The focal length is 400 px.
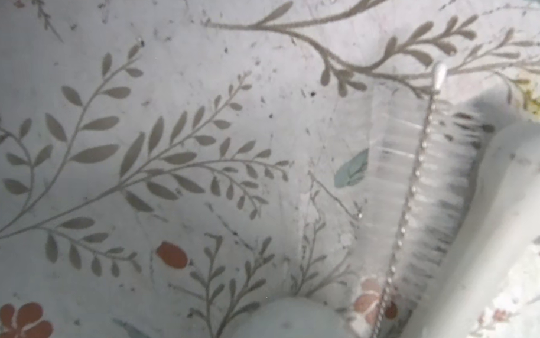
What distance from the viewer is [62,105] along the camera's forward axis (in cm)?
11.6

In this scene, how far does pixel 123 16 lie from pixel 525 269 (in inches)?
5.41

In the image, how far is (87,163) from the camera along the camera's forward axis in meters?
0.117

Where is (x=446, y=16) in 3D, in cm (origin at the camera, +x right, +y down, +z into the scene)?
(5.2, -4.1, 11.1)

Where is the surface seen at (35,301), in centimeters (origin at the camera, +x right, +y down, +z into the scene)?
(-6.7, 3.6, 12.1)

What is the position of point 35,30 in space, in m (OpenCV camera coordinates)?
(-0.065, -0.036, 0.114)

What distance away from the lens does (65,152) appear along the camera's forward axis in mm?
117

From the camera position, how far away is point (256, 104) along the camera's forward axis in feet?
0.376

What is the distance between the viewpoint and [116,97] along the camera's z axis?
115mm

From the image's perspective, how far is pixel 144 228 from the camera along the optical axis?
0.390 ft

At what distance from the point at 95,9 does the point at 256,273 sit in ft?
0.275

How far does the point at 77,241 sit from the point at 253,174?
5.4 centimetres

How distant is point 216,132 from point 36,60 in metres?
0.053

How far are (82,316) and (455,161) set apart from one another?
0.118 meters

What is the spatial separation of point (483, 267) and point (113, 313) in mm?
105

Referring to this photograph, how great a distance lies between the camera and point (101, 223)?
119 mm

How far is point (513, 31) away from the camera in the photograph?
11.1 centimetres

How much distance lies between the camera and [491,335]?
12.0 cm
